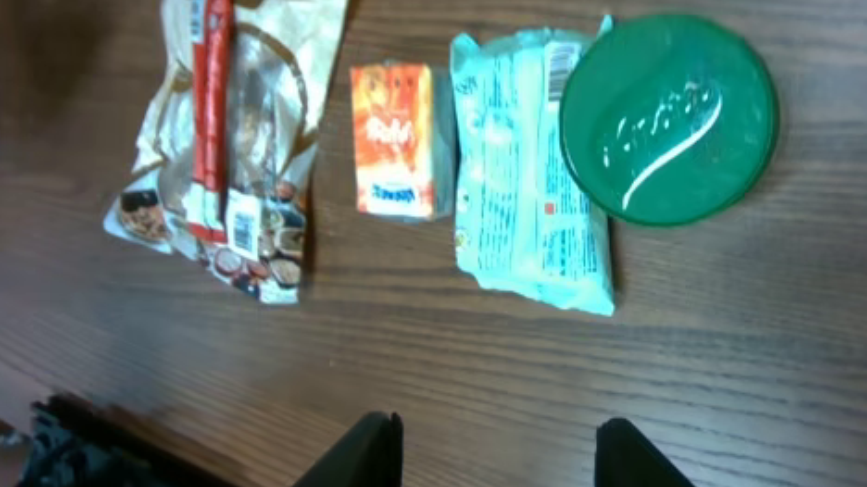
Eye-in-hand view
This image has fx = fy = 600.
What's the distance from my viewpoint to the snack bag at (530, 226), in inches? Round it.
approximately 11 inches
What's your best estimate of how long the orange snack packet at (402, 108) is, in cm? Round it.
approximately 8 centimeters
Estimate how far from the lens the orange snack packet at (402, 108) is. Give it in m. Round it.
approximately 0.29 meters
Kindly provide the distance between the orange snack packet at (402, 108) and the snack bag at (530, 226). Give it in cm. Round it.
approximately 9 centimeters
